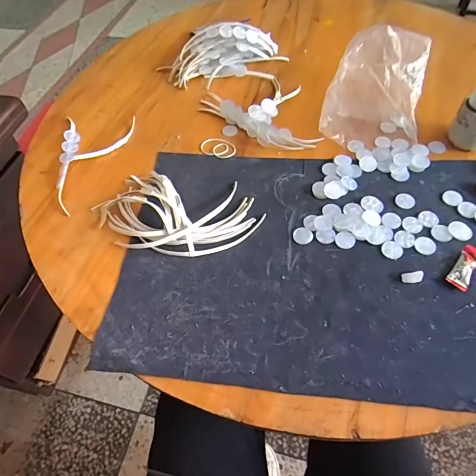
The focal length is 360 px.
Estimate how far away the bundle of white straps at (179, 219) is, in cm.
49.7
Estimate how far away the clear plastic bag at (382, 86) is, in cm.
58.4
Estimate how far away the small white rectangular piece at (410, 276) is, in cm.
43.5
